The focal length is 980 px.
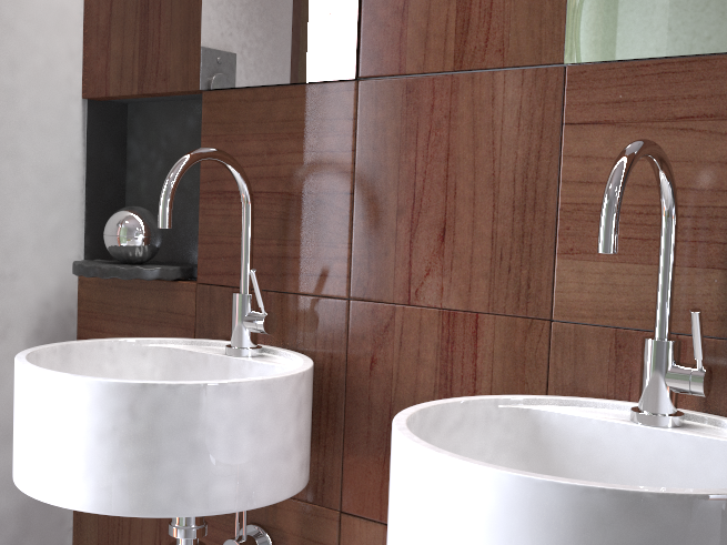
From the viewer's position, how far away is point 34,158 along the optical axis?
171cm

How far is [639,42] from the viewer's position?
118cm

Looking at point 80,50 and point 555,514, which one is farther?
point 80,50

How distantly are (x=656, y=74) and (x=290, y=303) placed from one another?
0.63 meters

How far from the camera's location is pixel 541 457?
118 centimetres

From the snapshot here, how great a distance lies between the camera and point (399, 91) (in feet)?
4.54

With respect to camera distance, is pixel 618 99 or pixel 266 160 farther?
pixel 266 160

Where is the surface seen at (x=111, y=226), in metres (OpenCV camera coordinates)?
(-0.43, -0.08, 1.66)

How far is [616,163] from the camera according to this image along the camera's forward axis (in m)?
1.00

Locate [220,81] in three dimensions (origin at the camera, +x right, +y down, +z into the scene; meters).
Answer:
(-0.23, -0.31, 1.57)

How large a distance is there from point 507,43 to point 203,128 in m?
0.55

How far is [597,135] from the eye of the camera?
1219 millimetres

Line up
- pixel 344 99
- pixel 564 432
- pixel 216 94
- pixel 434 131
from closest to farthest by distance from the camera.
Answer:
pixel 564 432, pixel 434 131, pixel 344 99, pixel 216 94

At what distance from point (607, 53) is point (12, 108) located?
3.32 feet

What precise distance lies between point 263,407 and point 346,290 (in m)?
0.27

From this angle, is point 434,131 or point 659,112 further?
point 434,131

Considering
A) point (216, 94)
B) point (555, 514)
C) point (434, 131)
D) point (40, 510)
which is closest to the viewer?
point (555, 514)

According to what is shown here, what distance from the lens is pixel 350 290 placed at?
1.44 m

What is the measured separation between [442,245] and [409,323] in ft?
0.40

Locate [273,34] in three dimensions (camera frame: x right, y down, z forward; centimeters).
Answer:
(-14, -36, 151)

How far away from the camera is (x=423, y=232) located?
1364 millimetres

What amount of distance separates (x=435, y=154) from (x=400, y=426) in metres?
0.48

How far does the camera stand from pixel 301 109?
148cm
